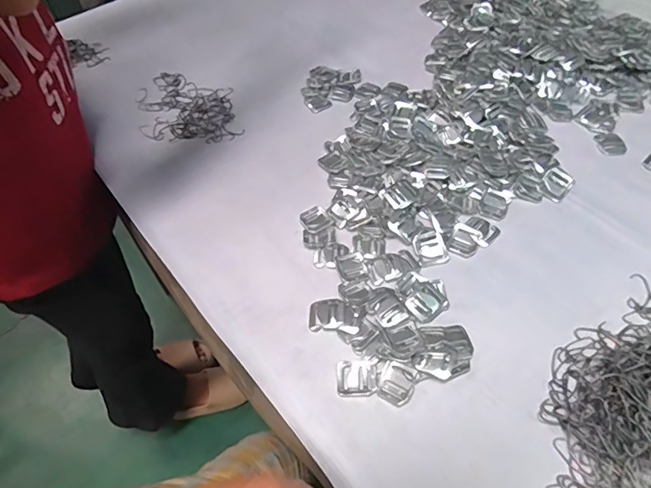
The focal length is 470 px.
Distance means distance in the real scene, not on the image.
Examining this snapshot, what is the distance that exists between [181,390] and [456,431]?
0.688 m

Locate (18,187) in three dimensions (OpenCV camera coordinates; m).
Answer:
(-0.321, -0.059, 0.496)

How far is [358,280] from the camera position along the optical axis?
0.474 meters

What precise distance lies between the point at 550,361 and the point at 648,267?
6.02 inches

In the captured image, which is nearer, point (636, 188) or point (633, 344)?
point (633, 344)

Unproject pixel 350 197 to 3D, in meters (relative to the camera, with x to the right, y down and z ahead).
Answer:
(0.029, -0.053, 0.536)

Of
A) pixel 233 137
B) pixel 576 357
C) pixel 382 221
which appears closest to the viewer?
pixel 576 357

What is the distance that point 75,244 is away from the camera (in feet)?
1.848

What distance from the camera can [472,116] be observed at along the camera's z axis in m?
0.582

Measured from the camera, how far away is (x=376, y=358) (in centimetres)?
42.1

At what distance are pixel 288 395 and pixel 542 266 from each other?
282 mm

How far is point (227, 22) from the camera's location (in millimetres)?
755

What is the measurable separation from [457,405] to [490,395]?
0.098 feet

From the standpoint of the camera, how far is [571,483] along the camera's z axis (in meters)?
0.359

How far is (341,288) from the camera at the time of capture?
47.0 centimetres

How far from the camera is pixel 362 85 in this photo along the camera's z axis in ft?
2.176

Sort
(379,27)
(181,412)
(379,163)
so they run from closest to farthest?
(379,163) < (379,27) < (181,412)

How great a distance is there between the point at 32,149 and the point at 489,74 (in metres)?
0.546

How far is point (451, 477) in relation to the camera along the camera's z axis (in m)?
0.370

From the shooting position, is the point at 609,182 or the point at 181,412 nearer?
the point at 609,182

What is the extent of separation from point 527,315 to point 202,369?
36.71 inches

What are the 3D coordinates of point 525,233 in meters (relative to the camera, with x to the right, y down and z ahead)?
(0.212, -0.011, 0.501)

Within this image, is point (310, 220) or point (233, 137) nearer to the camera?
point (310, 220)
